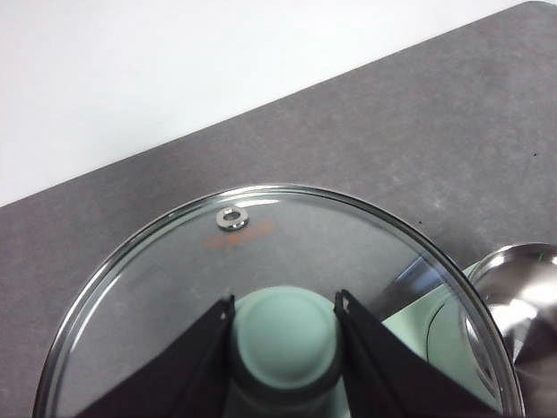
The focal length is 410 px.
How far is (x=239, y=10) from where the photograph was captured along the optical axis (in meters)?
0.50

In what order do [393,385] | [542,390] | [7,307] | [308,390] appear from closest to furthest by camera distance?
1. [393,385]
2. [308,390]
3. [542,390]
4. [7,307]

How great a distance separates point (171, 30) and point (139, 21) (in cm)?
3.8

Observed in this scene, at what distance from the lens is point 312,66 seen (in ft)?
2.10

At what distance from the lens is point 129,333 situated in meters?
0.14

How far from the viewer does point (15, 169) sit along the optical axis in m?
0.50

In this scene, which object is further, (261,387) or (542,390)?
(542,390)

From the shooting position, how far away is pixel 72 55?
0.44 metres

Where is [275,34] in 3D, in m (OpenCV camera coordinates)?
(-0.004, -0.238, 0.556)

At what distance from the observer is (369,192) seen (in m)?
0.54

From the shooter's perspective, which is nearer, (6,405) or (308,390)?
(308,390)

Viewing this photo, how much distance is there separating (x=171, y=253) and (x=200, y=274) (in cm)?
1.4

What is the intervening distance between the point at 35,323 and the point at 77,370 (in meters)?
0.37

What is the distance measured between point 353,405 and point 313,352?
1.7 centimetres

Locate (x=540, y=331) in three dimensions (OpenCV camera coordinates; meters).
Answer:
(0.224, 0.105, 0.346)

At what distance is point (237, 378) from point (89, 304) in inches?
2.88

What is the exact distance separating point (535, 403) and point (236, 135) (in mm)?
467

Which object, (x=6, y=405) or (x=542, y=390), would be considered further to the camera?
(x=6, y=405)

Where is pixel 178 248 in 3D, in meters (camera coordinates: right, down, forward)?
(-0.039, 0.016, 0.159)

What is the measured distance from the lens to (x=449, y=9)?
719 mm

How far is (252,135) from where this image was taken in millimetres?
598

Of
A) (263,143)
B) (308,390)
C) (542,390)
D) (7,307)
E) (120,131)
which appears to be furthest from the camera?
(263,143)

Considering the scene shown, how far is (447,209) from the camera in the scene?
1.743 feet
